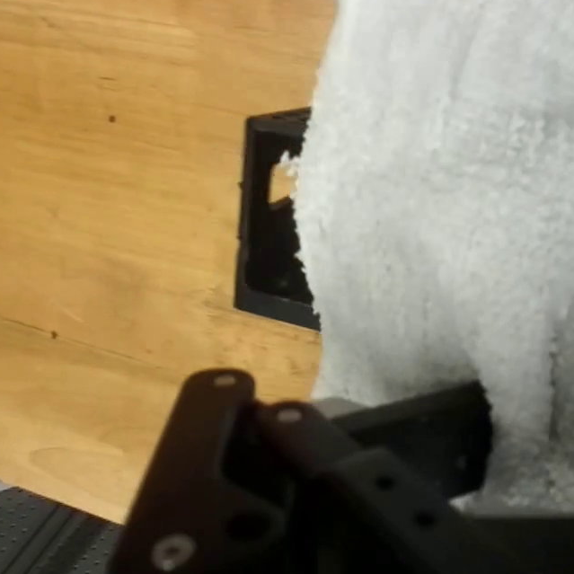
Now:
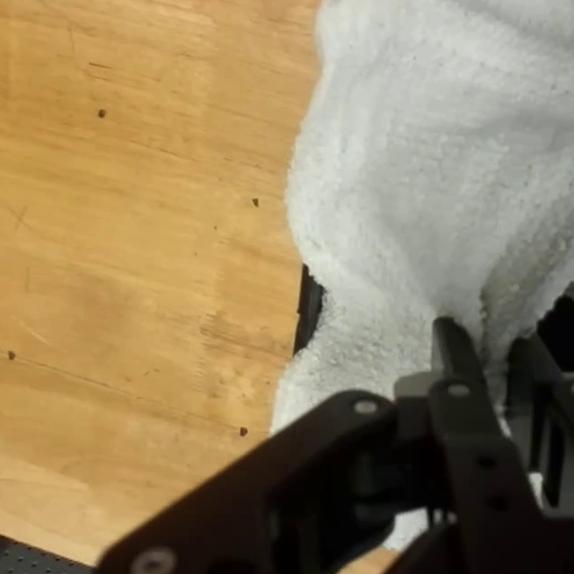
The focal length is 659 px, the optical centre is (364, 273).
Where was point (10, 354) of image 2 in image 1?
[53, 333]
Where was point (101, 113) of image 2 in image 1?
[112, 119]
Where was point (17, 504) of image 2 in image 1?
[65, 470]
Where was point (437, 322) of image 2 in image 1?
moved
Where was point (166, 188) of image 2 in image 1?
[167, 178]
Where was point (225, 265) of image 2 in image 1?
[219, 243]
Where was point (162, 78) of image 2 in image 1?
[157, 85]
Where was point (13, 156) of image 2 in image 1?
[46, 161]
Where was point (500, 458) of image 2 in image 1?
on the gripper
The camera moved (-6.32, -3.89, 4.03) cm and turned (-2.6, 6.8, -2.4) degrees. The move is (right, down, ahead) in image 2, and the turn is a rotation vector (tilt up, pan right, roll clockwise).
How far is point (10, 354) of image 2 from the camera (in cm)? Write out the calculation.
Same point in image 1: (53, 333)
Lens distortion: small
Corrected for the turn = (53, 333) rotated by (2.6, -6.8, 2.4) degrees = (-50, 290)
Parallax in y = 290 - 354 = -64 px
Pixels from centre = 290 - 273 = 17 px
Depth = (focal length * move down - pixels from centre * move ahead) / parallax = (659 * (-3.89) - 17 * 4.03) / (-64) = (-2563.51 - 68.51) / (-64) = -2632.02 / (-64) = 41.1 cm
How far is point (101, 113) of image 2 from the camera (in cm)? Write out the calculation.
Same point in image 1: (112, 119)
Lens distortion: small
Corrected for the turn = (112, 119) rotated by (2.6, -6.8, 2.4) degrees = (22, 65)
Parallax in x = 22 - 101 = -79 px
Pixels from centre = 22 - 364 = -342 px
Depth = (focal length * move right - pixels from centre * move ahead) / parallax = (659 * (-6.32) - (-342) * 4.03) / (-79) = (-4164.88 - (-1378.26)) / (-79) = -2786.62 / (-79) = 35.3 cm
